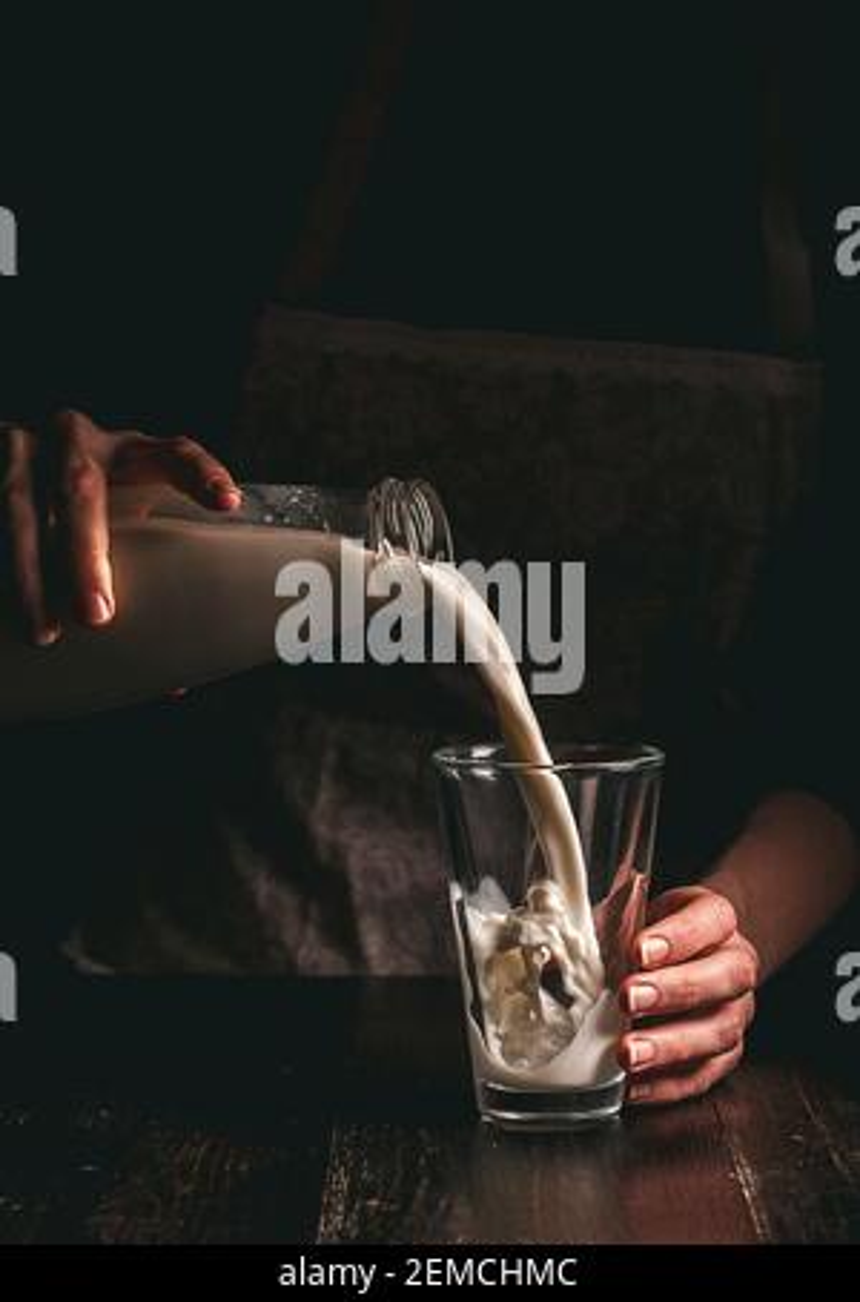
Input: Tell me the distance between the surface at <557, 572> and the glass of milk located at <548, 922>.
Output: approximately 48.2 centimeters
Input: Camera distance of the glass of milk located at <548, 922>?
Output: approximately 124.6 centimeters
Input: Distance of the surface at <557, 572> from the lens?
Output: approximately 170.8 centimeters
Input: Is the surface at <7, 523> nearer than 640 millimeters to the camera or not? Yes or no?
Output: no
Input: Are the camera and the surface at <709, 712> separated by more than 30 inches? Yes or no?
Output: yes
